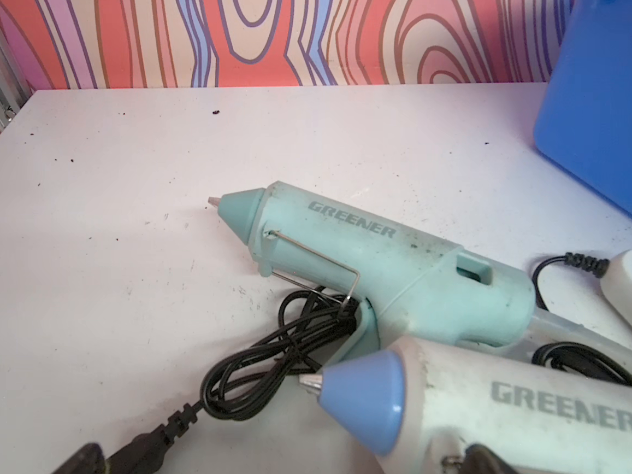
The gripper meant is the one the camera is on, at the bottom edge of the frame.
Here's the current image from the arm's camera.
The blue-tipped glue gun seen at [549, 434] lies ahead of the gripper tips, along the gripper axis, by 0.008 m.
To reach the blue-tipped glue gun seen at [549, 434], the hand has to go right.
